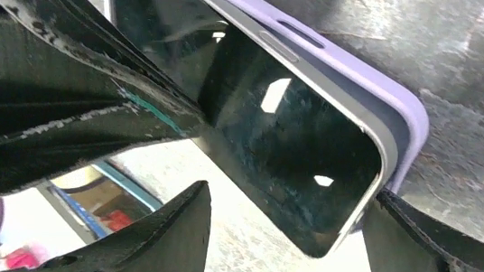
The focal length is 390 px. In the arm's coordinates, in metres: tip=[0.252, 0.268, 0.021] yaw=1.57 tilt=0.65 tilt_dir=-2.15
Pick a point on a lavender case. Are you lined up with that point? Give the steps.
Lavender case: at (380, 93)
Going straight down, the gripper lands at: (288, 188)
Gap right in the picture ~ 0.028 m
Gap up in the picture ~ 0.042 m
Picture right, in the arm's axes = (cos(yaw), sin(yaw)) = (cos(1.57), sin(1.57)) = (0.001, 1.000)
Picture up, in the arm's axes = (-sin(yaw), cos(yaw)) = (-1.000, 0.001)
Move = gap right * picture right + gap up * picture up = 0.028 * (0.001, 1.000) + 0.042 * (-1.000, 0.001) = (-0.042, 0.028) m
Target = tip + move = (0.252, 0.268) + (-0.042, 0.028) = (0.210, 0.296) m
Distance to move = sqrt((-0.042)**2 + 0.028**2) = 0.050 m
Lined up (within 0.02 m)? 0.050 >= 0.02, so no
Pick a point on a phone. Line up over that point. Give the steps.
Phone: at (298, 143)
Going straight down, the gripper lands at: (288, 188)
Gap right in the picture ~ 0.005 m
Gap up in the picture ~ 0.022 m
Picture right, in the arm's axes = (cos(yaw), sin(yaw)) = (cos(1.57), sin(1.57)) = (0.001, 1.000)
Picture up, in the arm's axes = (-sin(yaw), cos(yaw)) = (-1.000, 0.001)
Move = gap right * picture right + gap up * picture up = 0.005 * (0.001, 1.000) + 0.022 * (-1.000, 0.001) = (-0.022, 0.005) m
Target = tip + move = (0.252, 0.268) + (-0.022, 0.005) = (0.230, 0.273) m
Distance to move = sqrt((-0.022)**2 + 0.005**2) = 0.023 m
Lined up before moving (within 0.02 m)? 0.023 >= 0.02, so no
